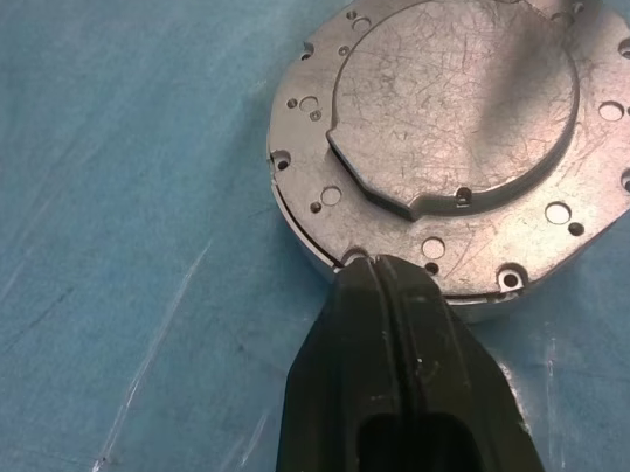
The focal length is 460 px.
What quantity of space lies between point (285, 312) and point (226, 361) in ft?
0.07

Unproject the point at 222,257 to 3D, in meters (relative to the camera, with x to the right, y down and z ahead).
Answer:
(-0.029, 0.007, 0.148)

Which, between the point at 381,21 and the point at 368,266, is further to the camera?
the point at 381,21

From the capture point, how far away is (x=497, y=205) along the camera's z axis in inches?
4.03

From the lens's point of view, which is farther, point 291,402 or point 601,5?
point 601,5

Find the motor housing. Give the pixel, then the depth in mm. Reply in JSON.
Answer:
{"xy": [464, 145], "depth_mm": 104}

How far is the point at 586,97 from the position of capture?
106 millimetres

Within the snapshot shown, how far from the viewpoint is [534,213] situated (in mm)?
100

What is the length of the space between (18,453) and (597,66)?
0.591 feet

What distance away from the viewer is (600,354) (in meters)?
0.12

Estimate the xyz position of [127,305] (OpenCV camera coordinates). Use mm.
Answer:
(-58, 22, 144)

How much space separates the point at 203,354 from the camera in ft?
0.44

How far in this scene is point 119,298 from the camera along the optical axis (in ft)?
0.48

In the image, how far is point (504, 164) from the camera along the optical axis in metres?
0.10

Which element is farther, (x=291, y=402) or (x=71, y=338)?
(x=71, y=338)

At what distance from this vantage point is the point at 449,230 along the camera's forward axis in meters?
0.10

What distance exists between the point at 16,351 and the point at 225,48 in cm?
14.2

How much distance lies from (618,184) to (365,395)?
7.8 centimetres
